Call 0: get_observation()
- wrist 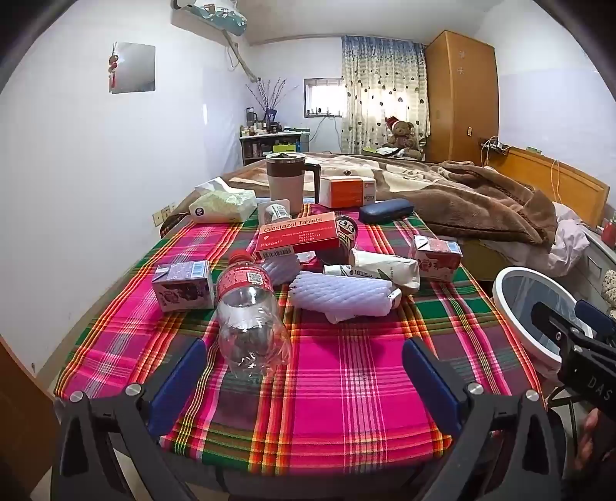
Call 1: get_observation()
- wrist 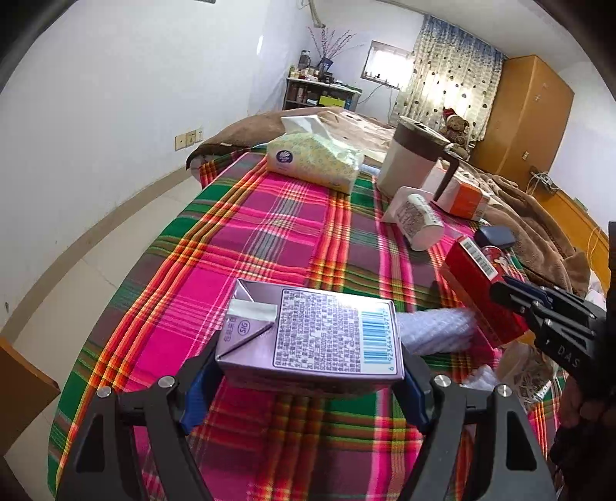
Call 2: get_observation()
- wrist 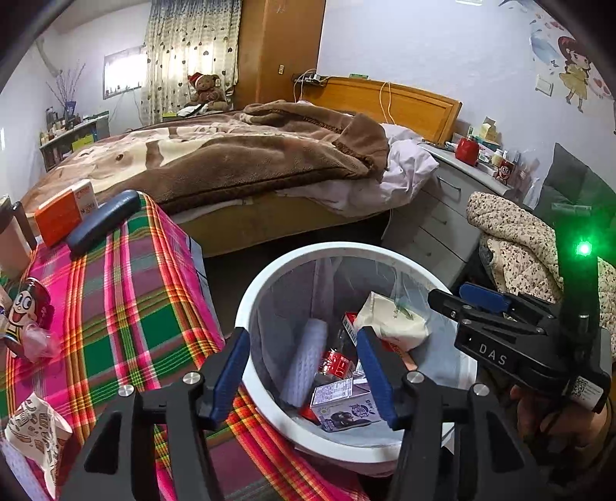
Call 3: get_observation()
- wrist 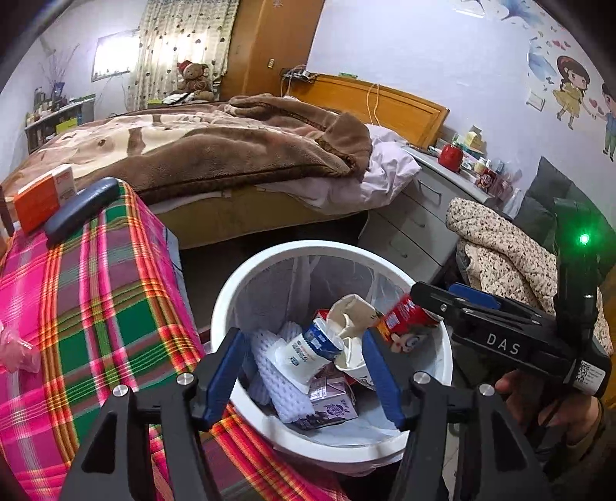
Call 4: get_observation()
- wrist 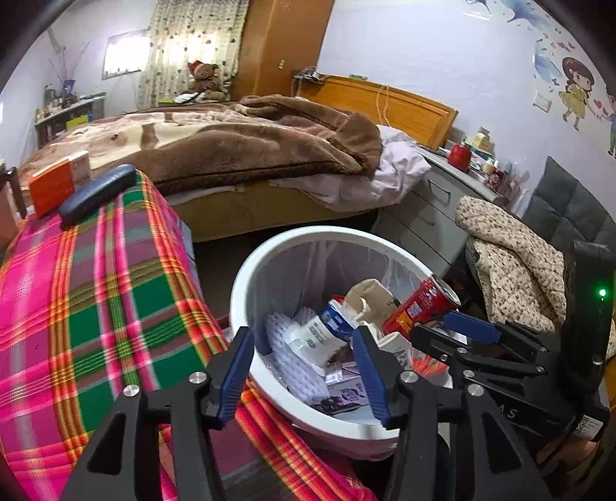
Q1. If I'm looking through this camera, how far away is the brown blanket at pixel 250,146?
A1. Its depth is about 57.5 centimetres.

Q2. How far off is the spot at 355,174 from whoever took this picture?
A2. Maybe 67.4 centimetres.

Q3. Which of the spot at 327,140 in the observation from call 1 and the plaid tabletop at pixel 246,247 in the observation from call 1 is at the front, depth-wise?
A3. The plaid tabletop at pixel 246,247 in the observation from call 1, by the look of it.

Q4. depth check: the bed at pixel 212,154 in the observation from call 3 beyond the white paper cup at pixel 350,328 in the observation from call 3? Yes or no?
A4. yes

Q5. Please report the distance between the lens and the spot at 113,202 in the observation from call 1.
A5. The depth is 80.6 centimetres.

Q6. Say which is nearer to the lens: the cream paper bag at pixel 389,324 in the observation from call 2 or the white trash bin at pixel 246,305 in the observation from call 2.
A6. Pretty sure it's the white trash bin.

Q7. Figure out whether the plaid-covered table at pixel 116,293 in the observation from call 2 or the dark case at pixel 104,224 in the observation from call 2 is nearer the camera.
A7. The plaid-covered table is nearer the lens.

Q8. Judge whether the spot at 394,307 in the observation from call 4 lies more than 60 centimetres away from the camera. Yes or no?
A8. no

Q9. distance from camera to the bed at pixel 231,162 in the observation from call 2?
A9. It's about 56.1 centimetres away.

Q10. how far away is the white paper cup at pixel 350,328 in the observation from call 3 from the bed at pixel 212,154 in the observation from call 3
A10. Around 54.0 centimetres, point to point.

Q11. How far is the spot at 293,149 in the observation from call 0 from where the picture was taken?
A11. Its depth is about 229.9 centimetres.

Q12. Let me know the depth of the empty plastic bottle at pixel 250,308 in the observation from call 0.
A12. Around 19.3 centimetres.

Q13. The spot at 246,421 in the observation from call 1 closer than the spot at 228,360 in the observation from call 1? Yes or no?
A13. no

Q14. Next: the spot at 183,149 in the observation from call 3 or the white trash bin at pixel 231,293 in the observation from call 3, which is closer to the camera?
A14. Closer: the white trash bin at pixel 231,293 in the observation from call 3

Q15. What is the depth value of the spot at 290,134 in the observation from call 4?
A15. Depth: 62.4 centimetres.

